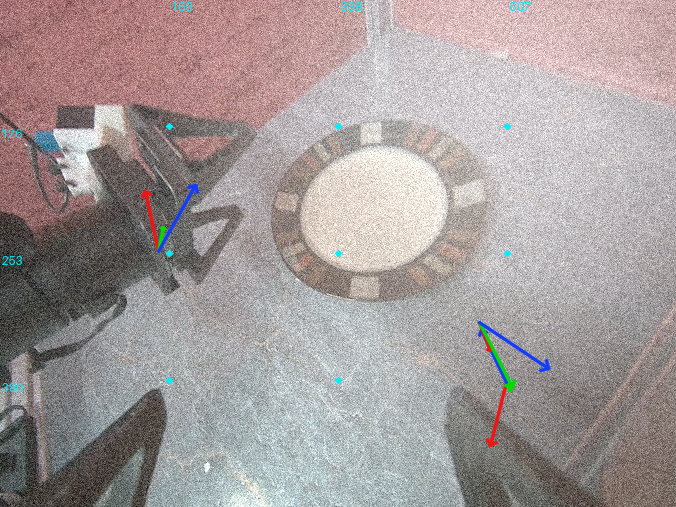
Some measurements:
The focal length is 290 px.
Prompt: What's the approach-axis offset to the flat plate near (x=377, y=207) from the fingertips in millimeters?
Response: about 235 millimeters

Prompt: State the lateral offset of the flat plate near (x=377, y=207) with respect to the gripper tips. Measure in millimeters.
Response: right: 87 millimeters

